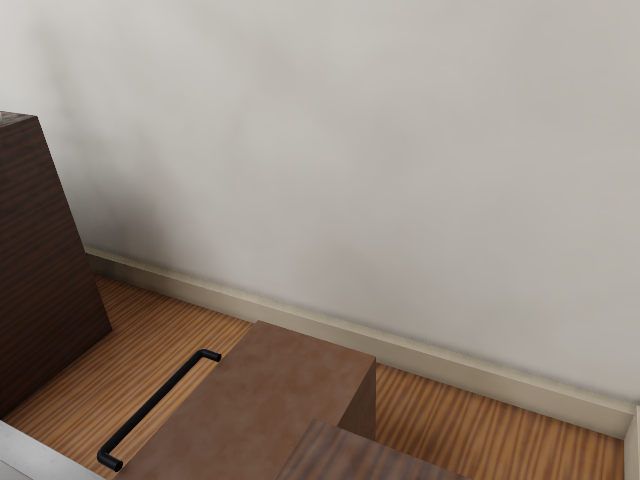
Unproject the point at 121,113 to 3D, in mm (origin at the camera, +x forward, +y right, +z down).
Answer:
(1607, -647, -412)

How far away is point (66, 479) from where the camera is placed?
1.12 metres

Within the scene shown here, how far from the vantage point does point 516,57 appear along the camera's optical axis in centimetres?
100.1

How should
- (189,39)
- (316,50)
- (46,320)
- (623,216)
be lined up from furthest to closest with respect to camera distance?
(46,320), (189,39), (316,50), (623,216)

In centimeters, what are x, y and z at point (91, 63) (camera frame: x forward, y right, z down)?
(156.0, -72.3, -55.8)

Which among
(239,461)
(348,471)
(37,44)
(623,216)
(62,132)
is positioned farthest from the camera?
(62,132)

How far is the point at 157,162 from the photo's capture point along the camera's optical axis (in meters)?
1.64

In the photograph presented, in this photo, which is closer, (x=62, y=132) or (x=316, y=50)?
(x=316, y=50)

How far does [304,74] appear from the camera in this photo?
1237 mm

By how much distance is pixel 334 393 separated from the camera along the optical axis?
1.03m

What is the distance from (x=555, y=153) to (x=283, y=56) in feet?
2.24

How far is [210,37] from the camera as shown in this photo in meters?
1.31

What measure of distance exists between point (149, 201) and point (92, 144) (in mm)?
284

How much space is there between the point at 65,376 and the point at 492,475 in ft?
4.28

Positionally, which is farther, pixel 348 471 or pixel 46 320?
pixel 46 320

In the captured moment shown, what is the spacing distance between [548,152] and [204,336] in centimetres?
122.2

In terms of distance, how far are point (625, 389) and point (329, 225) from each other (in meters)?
0.88

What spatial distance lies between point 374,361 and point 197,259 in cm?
91.1

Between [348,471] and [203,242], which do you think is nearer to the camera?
[348,471]

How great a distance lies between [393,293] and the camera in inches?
57.01

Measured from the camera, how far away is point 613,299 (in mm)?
1152

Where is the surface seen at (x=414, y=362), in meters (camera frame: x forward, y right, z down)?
(1.488, 0.285, 0.370)

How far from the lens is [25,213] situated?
4.558ft
